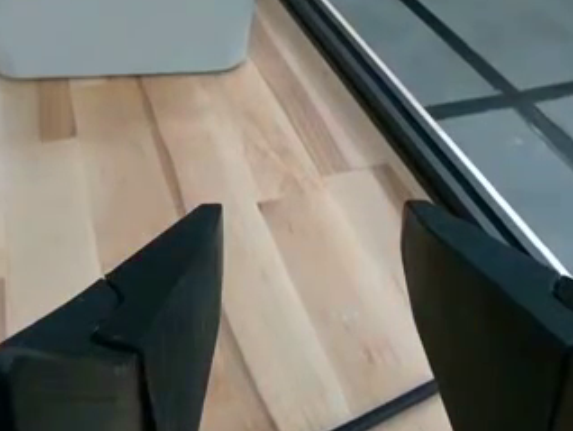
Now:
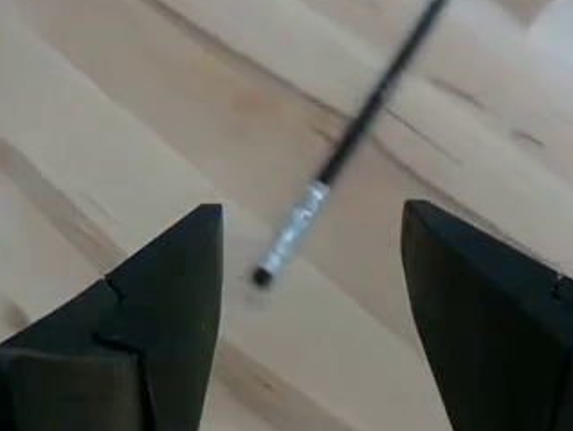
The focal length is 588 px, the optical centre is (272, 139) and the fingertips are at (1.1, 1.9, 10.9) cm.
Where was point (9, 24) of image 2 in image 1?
[79, 199]
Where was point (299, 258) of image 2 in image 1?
out of view
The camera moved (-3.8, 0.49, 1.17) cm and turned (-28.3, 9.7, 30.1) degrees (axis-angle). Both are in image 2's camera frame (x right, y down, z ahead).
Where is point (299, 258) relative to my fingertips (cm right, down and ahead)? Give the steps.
Same point in image 1: out of view, so can't triangulate
Depth by eye ≈ 23.1 cm
Right of the camera = (x - centre x) × depth / focal length = (299 - 272) × 23.1 / 588 = 1.1 cm
Down from the camera = (y - centre y) × depth / focal length = (258 - 139) × 23.1 / 588 = 4.7 cm
Offset = (right, down, depth) - fingertips = (1.1, 4.7, 23.1) - (1.1, 1.9, 10.9) = (0.0, 2.8, 12.2) cm
If I closed now, would that point be between the fingertips? no
